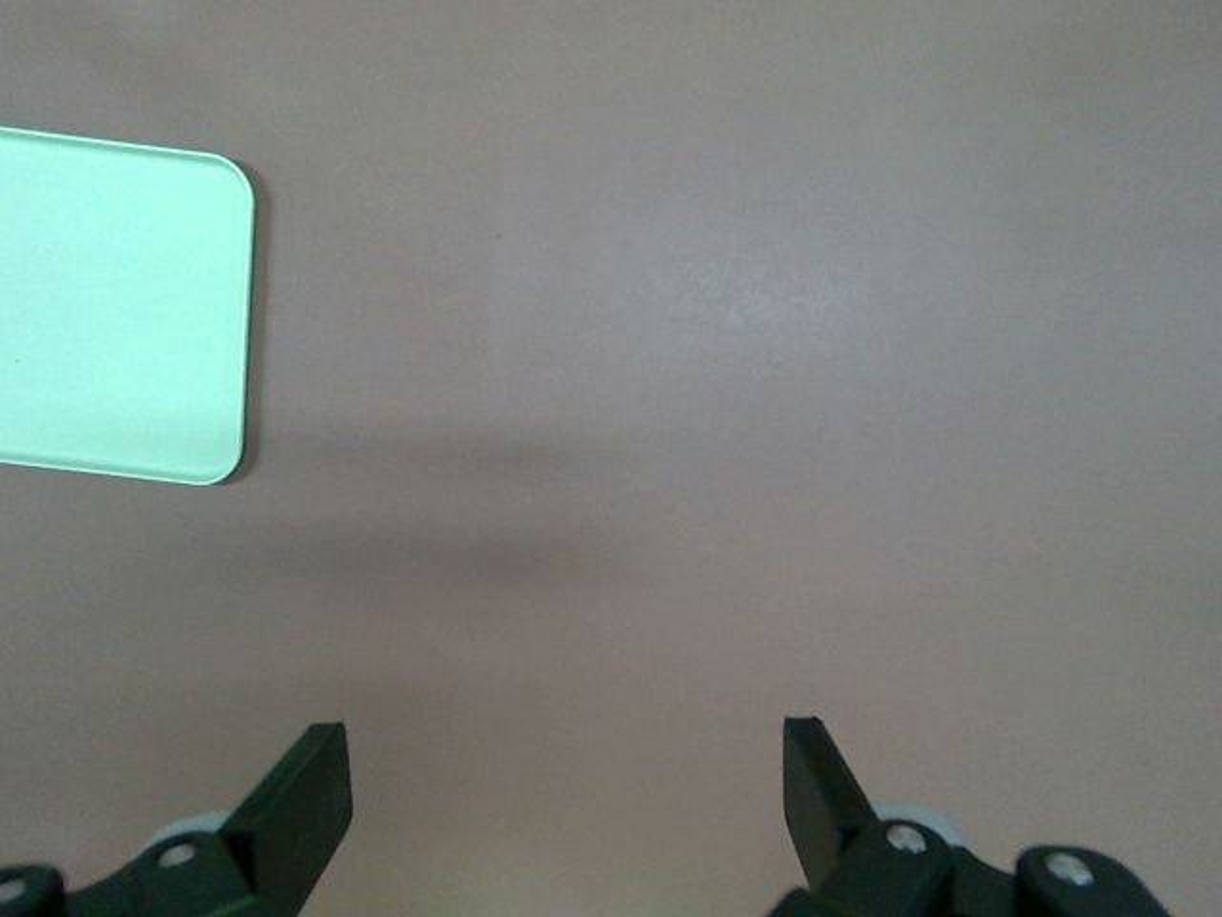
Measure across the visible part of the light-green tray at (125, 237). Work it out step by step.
Physical size ≈ 26.6 cm
Opposite edges: (113, 472), (128, 144)
Size in pixels = sqrt((128 - 113)^2 + (472 - 144)^2) = 328 px
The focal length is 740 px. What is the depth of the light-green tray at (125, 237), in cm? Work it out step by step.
Depth = focal length * physical size / size in pixels = 740 * 26.6 / 328 = 60.0 cm
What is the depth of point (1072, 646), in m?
0.640
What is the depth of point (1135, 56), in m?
0.574
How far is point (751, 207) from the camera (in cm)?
59.1
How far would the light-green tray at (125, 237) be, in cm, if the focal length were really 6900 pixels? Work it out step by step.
Depth = focal length * physical size / size in pixels = 6900 * 26.6 / 328 = 559.6 cm
